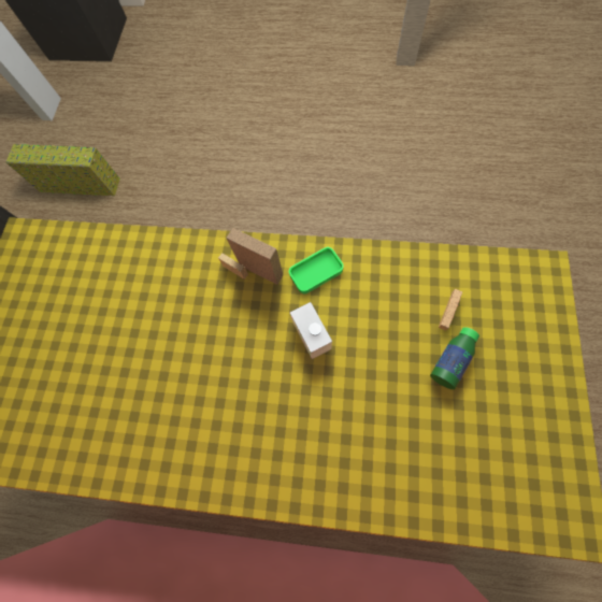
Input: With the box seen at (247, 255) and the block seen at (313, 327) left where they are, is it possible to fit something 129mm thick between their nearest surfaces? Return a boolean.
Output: False
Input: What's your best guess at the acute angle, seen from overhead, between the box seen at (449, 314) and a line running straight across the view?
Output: 64°
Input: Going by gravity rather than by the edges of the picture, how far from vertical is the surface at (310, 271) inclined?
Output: 90°
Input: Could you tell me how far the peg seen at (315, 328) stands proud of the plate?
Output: 7mm
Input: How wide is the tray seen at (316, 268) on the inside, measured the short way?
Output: 50mm
